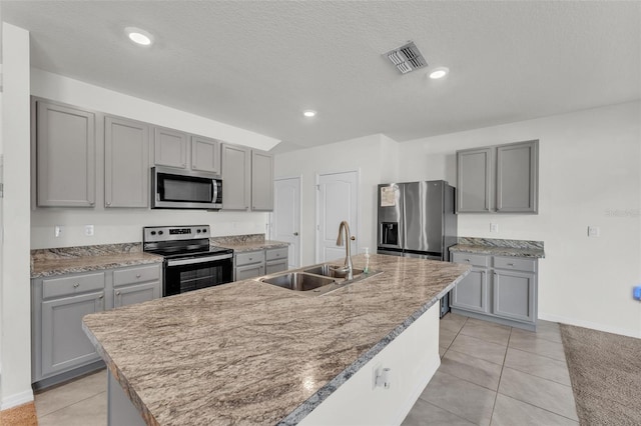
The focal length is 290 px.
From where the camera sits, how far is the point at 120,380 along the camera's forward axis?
71 cm

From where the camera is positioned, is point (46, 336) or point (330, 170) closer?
point (46, 336)

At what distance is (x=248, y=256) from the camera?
3432mm

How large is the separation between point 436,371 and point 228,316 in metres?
2.04

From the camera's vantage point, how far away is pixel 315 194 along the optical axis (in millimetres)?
5051

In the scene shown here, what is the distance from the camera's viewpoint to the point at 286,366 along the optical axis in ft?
2.47

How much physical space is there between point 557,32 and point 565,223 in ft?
7.87

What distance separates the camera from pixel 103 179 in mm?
2605

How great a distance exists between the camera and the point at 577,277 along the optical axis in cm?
333

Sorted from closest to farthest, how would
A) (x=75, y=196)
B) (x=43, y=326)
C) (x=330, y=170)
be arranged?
1. (x=43, y=326)
2. (x=75, y=196)
3. (x=330, y=170)

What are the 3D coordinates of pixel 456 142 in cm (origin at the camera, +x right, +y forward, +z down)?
(198, 416, -103)

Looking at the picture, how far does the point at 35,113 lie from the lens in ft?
7.28

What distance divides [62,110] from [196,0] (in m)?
1.61

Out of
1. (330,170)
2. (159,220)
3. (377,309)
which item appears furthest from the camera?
(330,170)

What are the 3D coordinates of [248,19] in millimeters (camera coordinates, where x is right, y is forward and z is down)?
(-460, 1835, -1245)

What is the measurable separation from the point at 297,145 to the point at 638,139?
4274mm

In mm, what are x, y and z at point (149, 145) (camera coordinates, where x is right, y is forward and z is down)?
(-1734, 2900, -687)

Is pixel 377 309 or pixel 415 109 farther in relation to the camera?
pixel 415 109

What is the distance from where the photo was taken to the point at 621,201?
3094 mm

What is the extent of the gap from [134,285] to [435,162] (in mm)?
4103

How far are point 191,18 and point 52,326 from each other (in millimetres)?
2386

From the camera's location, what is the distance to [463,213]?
4012 mm

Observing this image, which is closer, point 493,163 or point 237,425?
point 237,425
